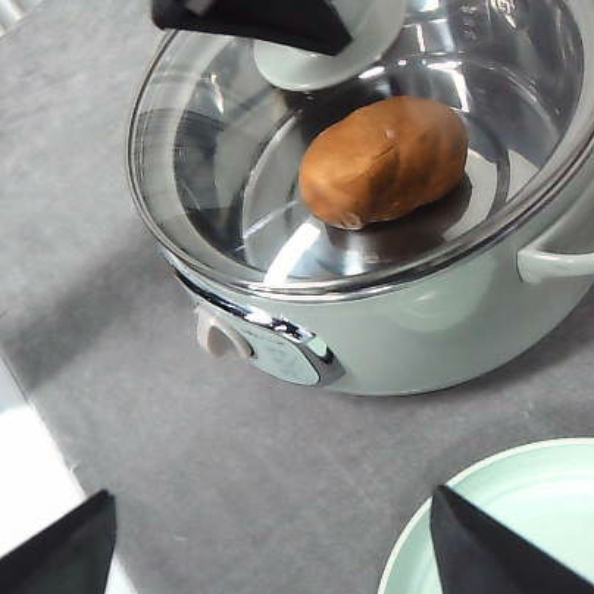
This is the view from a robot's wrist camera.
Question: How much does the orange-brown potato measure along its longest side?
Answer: 3.7 inches

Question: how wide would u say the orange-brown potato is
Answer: 2.5 inches

